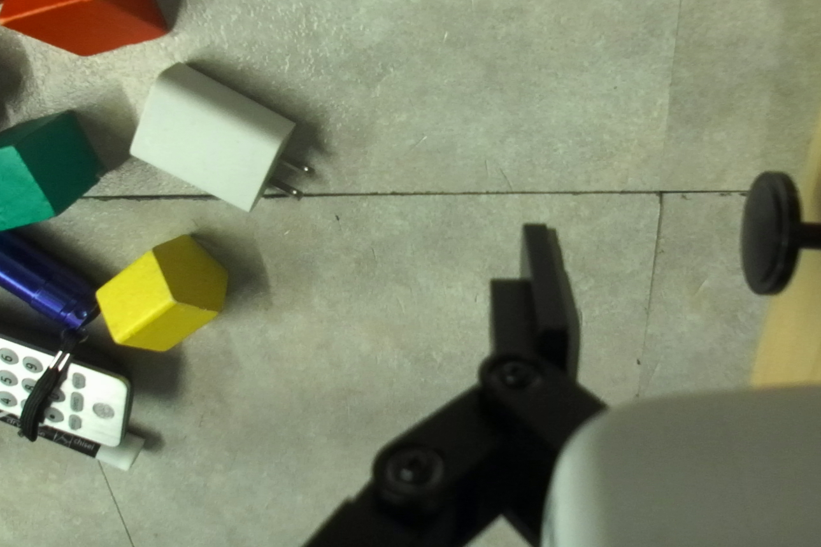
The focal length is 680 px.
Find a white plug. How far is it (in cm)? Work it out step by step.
Pixel: (210, 132)
Opposite edges: (202, 189), (247, 98)
Size in pixels = √((247 − 202)² + (189 − 98)²) = 102 px
Real size ≈ 4.2 cm
Distance = focal length × real size / size in pixels = 680 × 4.2 / 102 = 28.0 cm
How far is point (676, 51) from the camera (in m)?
0.267
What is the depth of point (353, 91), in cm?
28.1
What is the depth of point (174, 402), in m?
0.371
